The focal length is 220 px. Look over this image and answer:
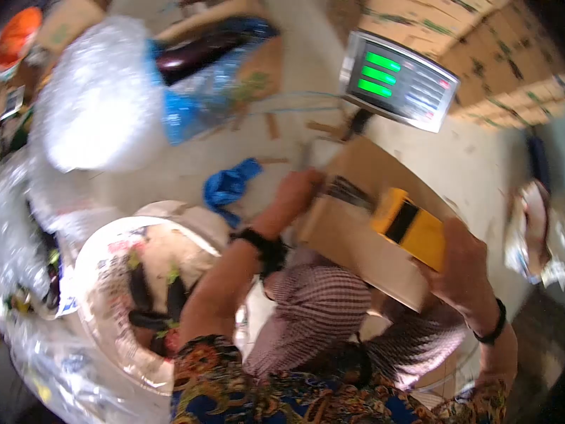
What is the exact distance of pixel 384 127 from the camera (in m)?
0.69

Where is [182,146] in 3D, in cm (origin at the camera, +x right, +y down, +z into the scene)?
(-32.2, -21.5, 62.7)

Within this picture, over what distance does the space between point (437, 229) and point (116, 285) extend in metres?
0.95

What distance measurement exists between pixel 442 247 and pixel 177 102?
554mm

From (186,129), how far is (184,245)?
37.6cm

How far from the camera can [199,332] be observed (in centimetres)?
24.9

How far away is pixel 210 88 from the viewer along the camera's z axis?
1.357ft

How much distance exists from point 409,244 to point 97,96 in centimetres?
69.6

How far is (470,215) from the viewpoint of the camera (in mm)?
717

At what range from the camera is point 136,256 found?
647 mm

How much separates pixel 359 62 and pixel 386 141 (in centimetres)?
44.6

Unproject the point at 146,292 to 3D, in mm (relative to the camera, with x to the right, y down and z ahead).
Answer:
(-513, 305, 663)

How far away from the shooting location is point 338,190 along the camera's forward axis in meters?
0.29

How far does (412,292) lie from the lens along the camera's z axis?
0.30m

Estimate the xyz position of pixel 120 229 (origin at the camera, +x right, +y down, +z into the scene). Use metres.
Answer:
(-0.495, 0.052, 0.529)

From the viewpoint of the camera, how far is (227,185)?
0.64 m

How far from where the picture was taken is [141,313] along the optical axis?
25.45 inches
